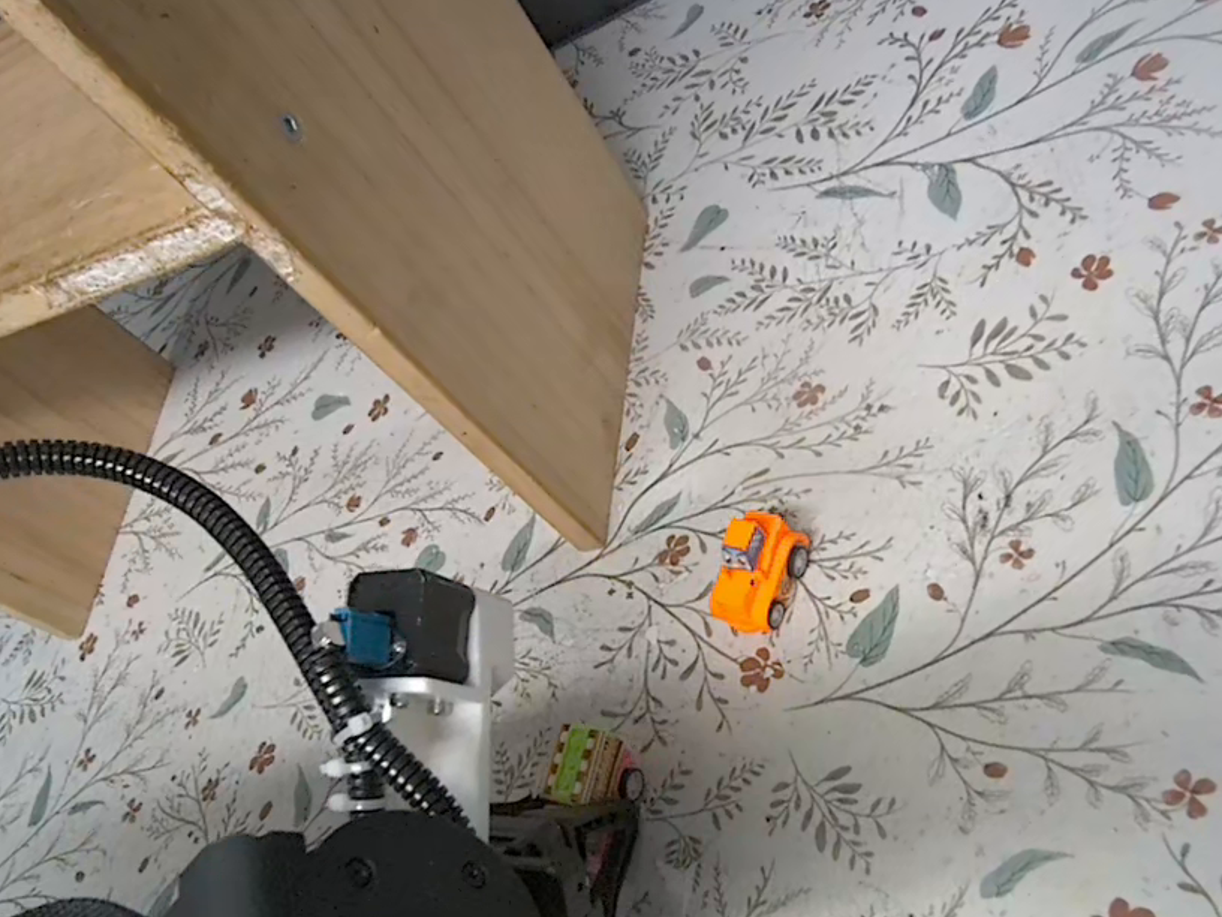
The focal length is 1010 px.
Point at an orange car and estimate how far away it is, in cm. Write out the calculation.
Location: (761, 553)
Endpoints: (738, 632), (777, 516)
Size in pixels = √((777 − 738)² + (632 − 516)²) = 122 px
Physical size ≈ 4.7 cm
Depth = focal length × physical size ÷ size in pixels = 1010 × 4.7 ÷ 122 = 38.9 cm
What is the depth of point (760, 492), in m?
0.450
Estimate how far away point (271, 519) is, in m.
0.597
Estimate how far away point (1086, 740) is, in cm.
34.6
